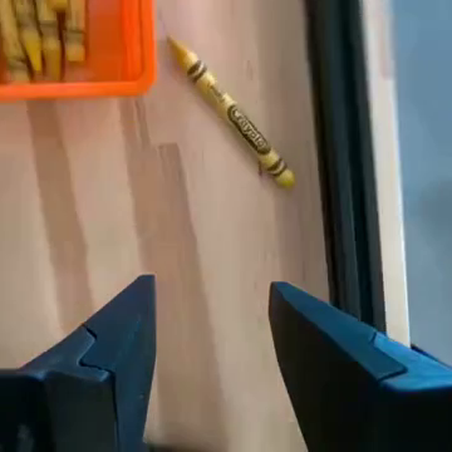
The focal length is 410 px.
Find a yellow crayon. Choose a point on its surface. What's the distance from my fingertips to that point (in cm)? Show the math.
Where the fingertips would meet: pixel (223, 296), depth ≈ 10.9 cm
Yellow crayon: pixel (192, 64), depth ≈ 19.9 cm
Ahead = object depth − fingertip depth = 19.9 − 10.9 = 9.0 cm
Right of the fingertips ≈ -0.6 cm
Down from the fingertips ≈ -9.8 cm
Total distance = √(ahead² + right² + down²) = √(9.0² + (-0.6)² + (-9.8)²) = 13.3 cm
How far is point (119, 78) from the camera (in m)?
0.190
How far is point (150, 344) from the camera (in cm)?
9.1
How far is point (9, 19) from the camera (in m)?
0.180
